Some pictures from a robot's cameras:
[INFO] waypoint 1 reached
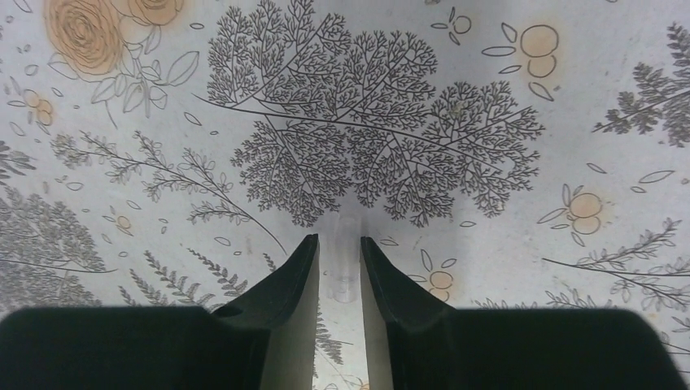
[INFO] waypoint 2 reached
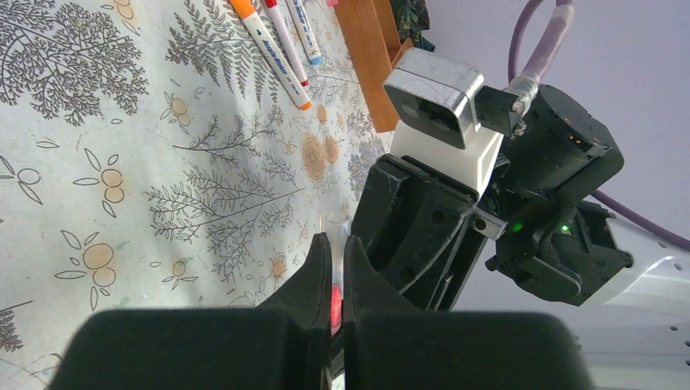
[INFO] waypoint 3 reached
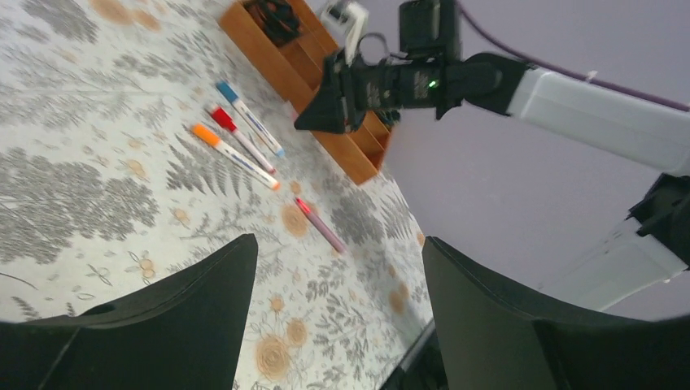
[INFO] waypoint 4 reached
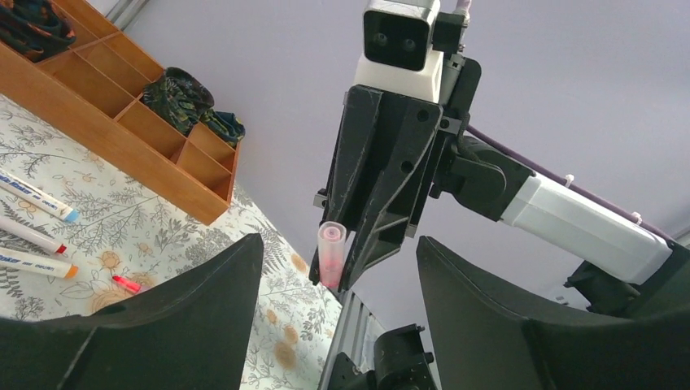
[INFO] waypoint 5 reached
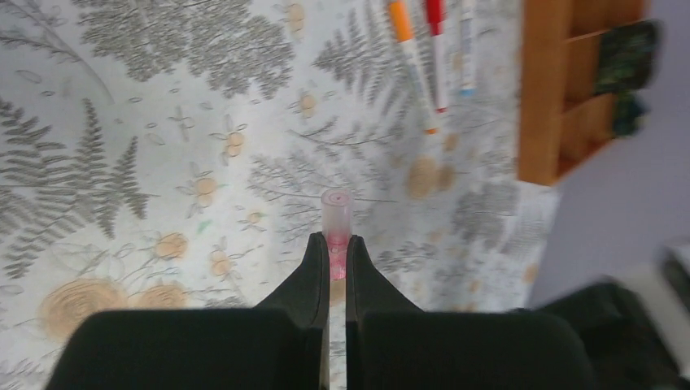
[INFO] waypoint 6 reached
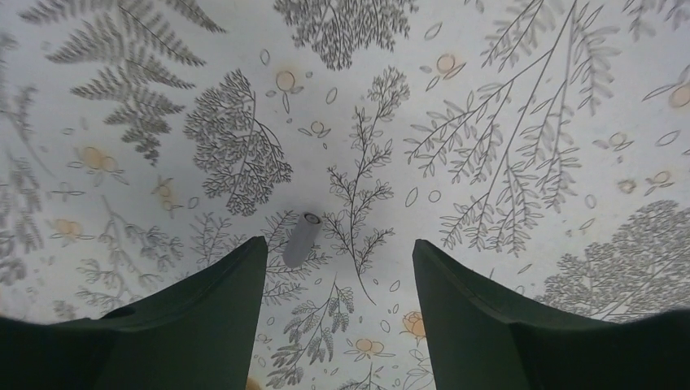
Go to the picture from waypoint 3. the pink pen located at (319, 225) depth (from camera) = 47.9 cm
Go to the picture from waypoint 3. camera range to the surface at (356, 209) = 58.9 cm
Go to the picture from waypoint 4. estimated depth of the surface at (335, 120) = 70.0 cm
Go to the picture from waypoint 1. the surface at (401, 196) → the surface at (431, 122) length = 3.1 cm
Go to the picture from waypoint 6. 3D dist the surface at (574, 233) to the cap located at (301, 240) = 13.9 cm
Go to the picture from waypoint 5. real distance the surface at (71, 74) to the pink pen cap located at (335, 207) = 15.7 cm
